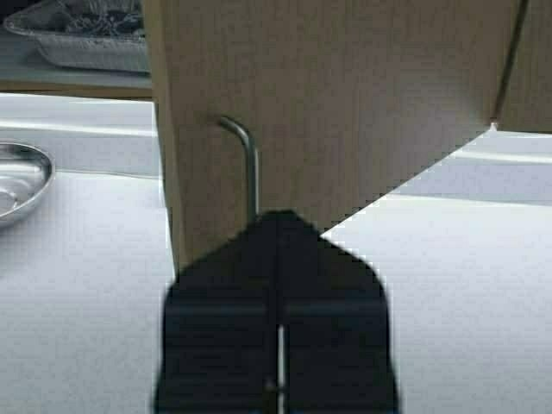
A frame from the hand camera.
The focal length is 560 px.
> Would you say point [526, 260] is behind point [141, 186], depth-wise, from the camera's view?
Nope
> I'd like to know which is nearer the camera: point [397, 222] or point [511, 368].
point [511, 368]
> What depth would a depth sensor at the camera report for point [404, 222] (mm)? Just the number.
949
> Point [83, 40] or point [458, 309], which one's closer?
point [83, 40]
